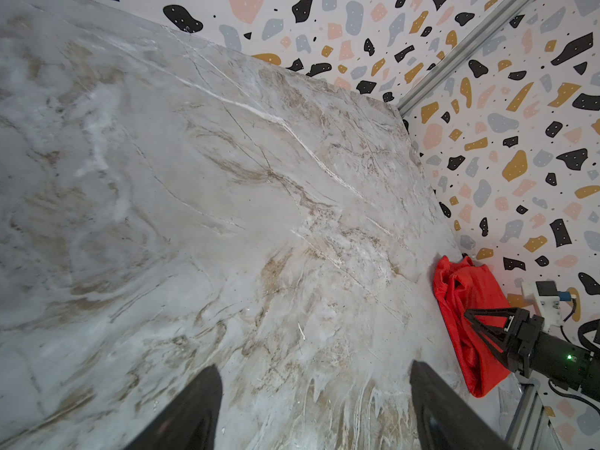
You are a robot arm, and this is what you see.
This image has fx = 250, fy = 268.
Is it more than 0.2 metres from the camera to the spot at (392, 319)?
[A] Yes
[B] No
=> A
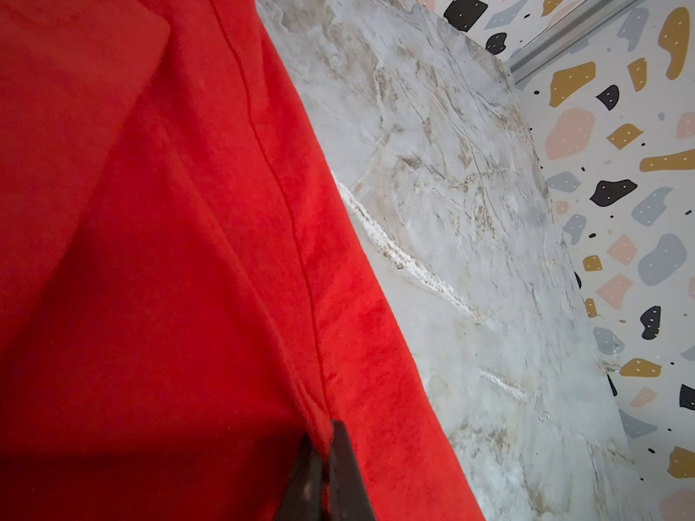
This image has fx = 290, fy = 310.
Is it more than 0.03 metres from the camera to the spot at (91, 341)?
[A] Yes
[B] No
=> A
